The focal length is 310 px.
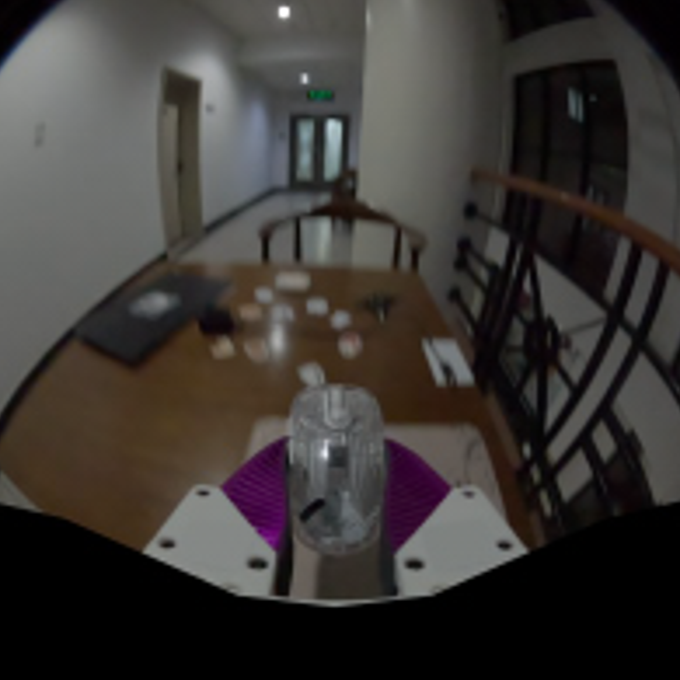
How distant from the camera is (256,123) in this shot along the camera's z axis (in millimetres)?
4517

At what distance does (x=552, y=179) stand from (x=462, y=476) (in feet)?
17.14

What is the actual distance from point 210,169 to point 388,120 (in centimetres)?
313.7

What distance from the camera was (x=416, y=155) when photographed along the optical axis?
130.4 centimetres

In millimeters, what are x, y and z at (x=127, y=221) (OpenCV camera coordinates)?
(-1869, -1027, 2039)

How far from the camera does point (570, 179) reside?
2.98m

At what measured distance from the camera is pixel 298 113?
536.6 centimetres

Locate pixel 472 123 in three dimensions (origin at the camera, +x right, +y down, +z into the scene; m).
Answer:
(0.681, -1.087, 1.141)

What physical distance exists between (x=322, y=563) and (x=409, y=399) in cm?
23.5

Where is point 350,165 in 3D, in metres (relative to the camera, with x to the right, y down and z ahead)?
(0.247, -3.884, 6.032)

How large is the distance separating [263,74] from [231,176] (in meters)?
2.24

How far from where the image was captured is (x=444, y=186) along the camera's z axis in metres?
1.34

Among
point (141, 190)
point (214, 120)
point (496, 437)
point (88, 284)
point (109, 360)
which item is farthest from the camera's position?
point (214, 120)

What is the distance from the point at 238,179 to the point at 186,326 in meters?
5.03

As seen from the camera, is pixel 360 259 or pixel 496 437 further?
pixel 360 259

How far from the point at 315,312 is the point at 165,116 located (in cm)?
354.0

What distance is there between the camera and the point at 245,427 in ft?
1.08

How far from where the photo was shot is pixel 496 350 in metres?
1.16

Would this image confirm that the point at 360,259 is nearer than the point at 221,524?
No

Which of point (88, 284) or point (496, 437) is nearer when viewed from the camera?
point (496, 437)

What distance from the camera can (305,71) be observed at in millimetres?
3835

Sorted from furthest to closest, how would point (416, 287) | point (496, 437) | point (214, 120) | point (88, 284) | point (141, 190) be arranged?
1. point (214, 120)
2. point (141, 190)
3. point (88, 284)
4. point (416, 287)
5. point (496, 437)

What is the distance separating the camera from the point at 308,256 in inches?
129.25
